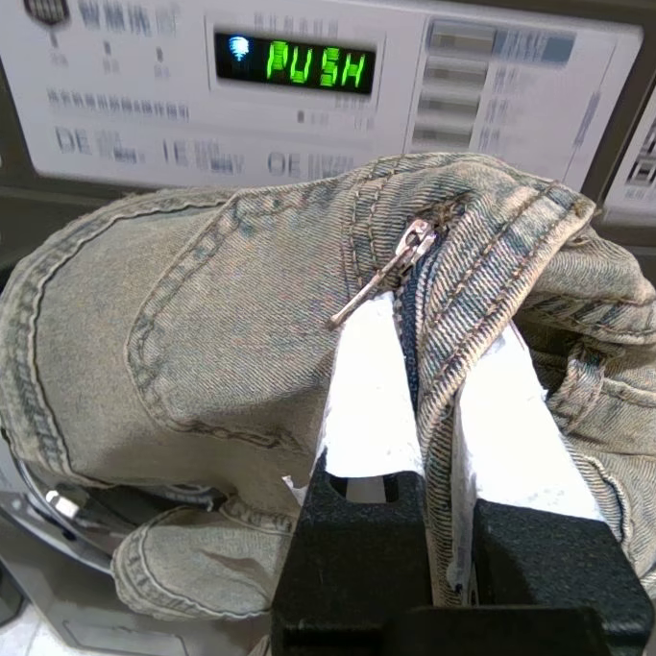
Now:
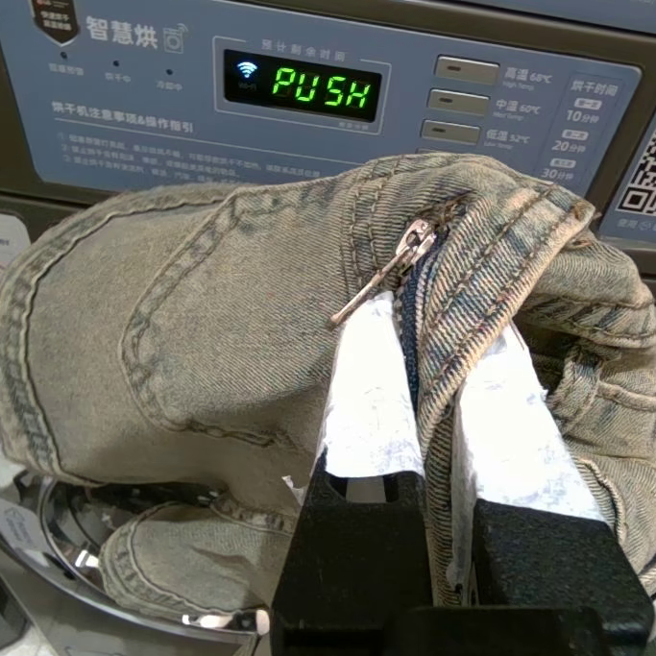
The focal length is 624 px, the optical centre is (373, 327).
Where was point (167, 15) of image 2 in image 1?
out of view
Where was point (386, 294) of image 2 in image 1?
moved
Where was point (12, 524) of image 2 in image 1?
out of view
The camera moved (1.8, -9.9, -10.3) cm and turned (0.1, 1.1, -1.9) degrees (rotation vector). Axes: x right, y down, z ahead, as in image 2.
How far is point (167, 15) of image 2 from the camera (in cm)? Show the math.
In image 1: out of view, so can't triangulate
Depth by eye: about 25.4 cm
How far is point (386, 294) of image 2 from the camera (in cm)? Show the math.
In image 1: it moved, so can't triangulate
Depth by eye: about 12.6 cm
